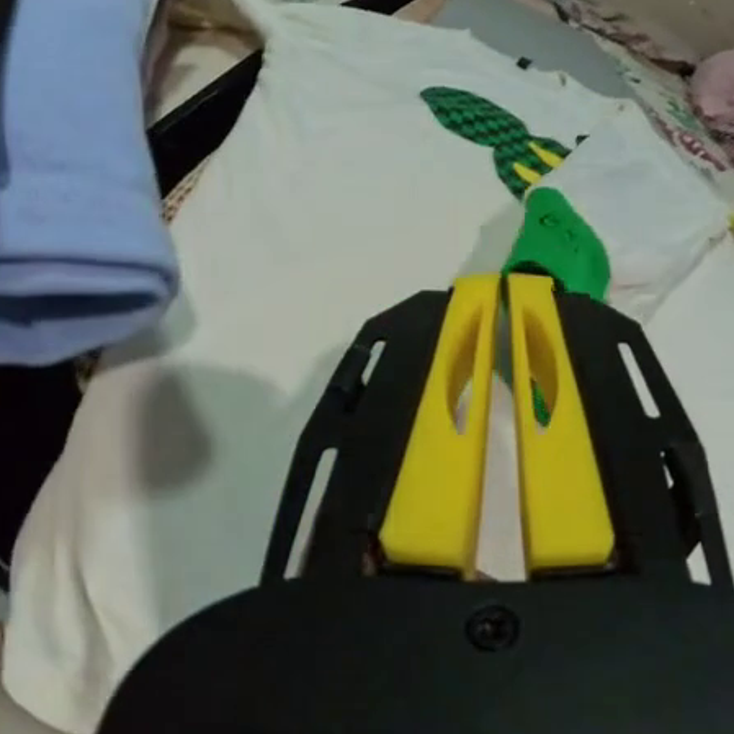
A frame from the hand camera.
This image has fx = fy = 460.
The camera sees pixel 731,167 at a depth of 104 cm.
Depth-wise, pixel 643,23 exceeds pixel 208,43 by 125 cm.
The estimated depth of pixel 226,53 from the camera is 58 cm.
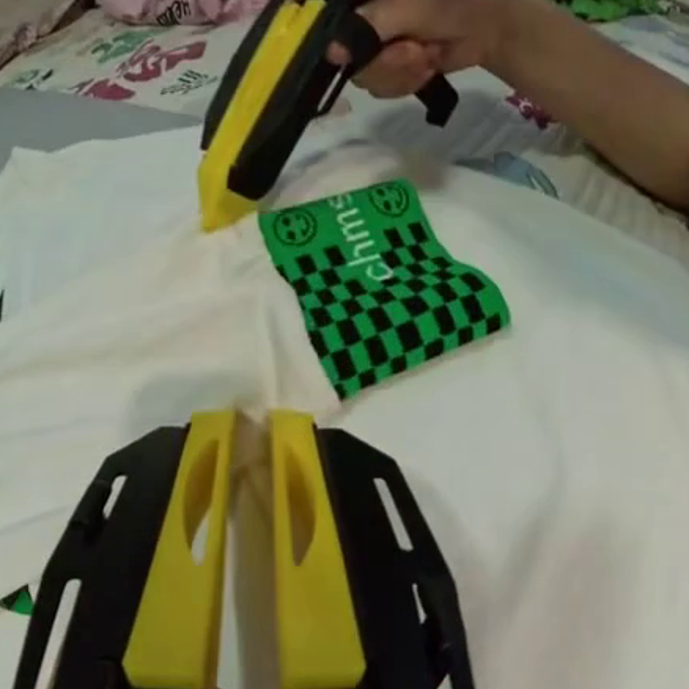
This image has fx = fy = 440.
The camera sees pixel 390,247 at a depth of 31 cm.
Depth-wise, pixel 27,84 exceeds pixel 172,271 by 73 cm.
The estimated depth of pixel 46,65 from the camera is 115 cm.
